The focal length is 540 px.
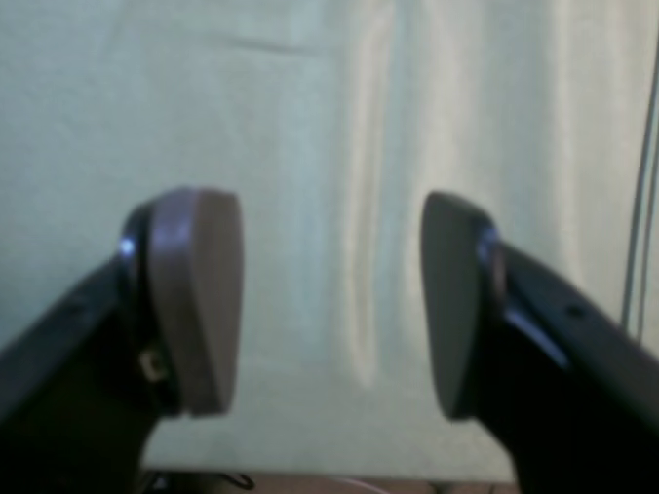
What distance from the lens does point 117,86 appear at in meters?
0.223

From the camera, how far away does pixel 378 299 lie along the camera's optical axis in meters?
0.226

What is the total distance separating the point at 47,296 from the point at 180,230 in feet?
0.521

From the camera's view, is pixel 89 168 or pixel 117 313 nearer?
pixel 117 313

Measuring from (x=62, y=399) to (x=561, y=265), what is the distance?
0.214m

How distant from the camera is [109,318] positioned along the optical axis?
82 mm

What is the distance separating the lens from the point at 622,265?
9.31 inches

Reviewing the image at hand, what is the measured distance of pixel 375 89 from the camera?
0.769 ft

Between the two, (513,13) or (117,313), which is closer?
(117,313)

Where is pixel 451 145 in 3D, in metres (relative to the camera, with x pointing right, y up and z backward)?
(0.053, 0.044, -0.235)

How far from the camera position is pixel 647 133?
24.4 centimetres

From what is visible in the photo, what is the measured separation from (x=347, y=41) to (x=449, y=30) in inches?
1.82

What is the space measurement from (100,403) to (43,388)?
0.013 metres

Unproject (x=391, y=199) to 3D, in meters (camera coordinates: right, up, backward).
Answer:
(0.027, 0.020, -0.230)

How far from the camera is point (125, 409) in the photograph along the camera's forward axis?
0.086m

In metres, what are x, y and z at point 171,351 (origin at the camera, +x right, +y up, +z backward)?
(-0.026, -0.017, -0.086)

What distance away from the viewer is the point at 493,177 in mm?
236

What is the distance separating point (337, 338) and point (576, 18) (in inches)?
7.10

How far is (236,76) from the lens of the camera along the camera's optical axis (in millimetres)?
228

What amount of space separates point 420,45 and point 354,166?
62mm
